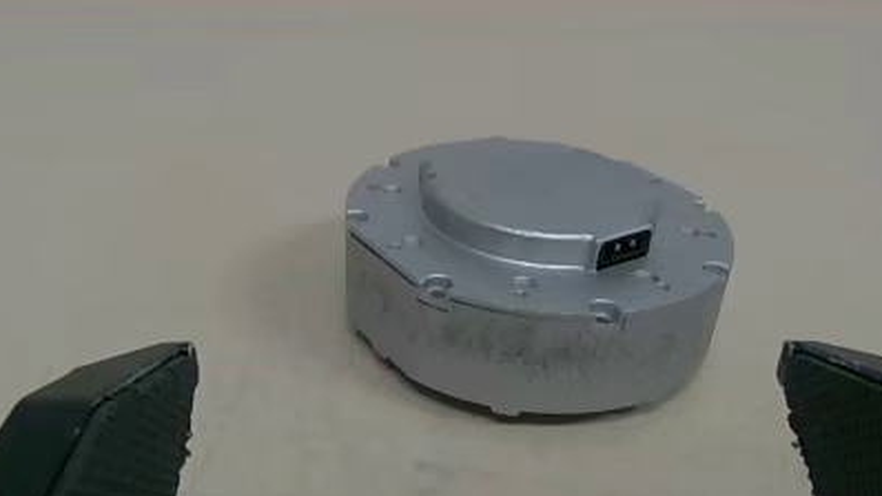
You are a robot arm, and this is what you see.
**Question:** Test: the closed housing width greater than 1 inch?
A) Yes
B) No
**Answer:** A)

